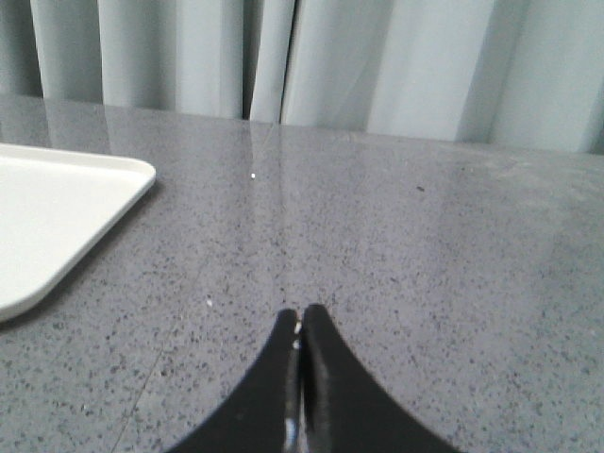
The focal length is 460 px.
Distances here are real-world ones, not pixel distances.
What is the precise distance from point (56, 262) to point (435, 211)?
29.2 centimetres

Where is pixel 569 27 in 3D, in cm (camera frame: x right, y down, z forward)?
(33.0, -22.9, 57.1)

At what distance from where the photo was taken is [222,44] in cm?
58.7

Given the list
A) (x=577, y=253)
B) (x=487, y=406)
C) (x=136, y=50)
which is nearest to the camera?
(x=487, y=406)

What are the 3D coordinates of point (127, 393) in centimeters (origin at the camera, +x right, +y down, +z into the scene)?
(-7.3, 7.5, 19.9)

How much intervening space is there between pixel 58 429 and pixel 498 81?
616mm

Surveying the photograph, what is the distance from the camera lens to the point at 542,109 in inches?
24.35

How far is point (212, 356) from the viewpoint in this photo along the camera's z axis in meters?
0.22

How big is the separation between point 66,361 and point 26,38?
580 mm

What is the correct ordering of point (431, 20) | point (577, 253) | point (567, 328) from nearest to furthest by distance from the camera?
point (567, 328)
point (577, 253)
point (431, 20)

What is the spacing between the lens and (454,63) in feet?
1.91

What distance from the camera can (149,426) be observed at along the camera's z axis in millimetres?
186

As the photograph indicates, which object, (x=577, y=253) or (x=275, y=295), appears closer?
(x=275, y=295)

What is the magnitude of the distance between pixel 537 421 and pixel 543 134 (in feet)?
1.71

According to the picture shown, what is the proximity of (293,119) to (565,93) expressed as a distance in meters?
0.35

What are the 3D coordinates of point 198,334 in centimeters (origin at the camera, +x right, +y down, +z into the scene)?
(-5.1, 6.0, 23.6)

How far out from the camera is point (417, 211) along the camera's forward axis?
0.40 meters

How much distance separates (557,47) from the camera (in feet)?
1.92

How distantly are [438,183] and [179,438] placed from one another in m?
0.36

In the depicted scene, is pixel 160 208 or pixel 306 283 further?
pixel 160 208

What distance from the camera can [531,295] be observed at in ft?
0.97

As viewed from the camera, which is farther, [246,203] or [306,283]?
[246,203]

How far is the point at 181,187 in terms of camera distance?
0.40m
